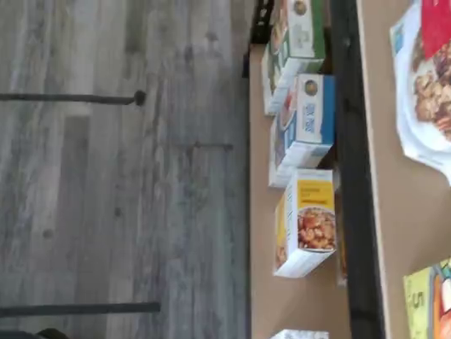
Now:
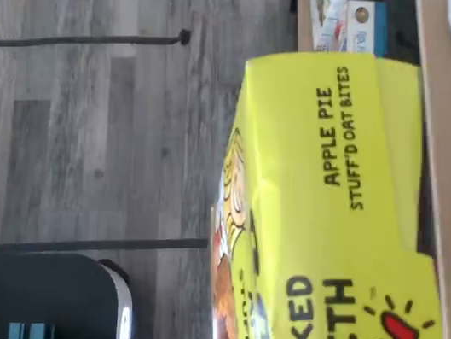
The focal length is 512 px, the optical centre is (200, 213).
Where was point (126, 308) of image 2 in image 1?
out of view
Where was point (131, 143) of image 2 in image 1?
[83, 202]
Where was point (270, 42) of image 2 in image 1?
[224, 106]
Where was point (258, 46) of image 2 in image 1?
[212, 109]
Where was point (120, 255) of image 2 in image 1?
[67, 321]
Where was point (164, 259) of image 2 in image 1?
[114, 324]
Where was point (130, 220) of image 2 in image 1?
[80, 283]
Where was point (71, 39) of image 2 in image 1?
[23, 96]
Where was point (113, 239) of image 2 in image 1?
[61, 303]
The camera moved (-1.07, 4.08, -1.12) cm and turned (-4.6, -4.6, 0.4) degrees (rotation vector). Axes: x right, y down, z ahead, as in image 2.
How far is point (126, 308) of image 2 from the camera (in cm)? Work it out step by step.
Match in image 1: out of view, so can't triangulate
Depth by eye ~ 72.0 cm
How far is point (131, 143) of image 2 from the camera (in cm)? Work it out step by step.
Match in image 1: (83, 202)
Lens distortion: small
With the camera's turn undone = (83, 202) rotated by (4.6, 4.6, -0.4) degrees = (125, 162)
Shift in y = 162 - 143 = 19 px
Pixels from centre = 162 - 213 = -51 px
Depth = (focal length * move down - pixels from centre * move ahead) / shift = (512 * 4.08 - (-51) * (-1.12)) / 19 = (2088.96 - 57.12) / 19 = 2031.84 / 19 = 106.9 cm
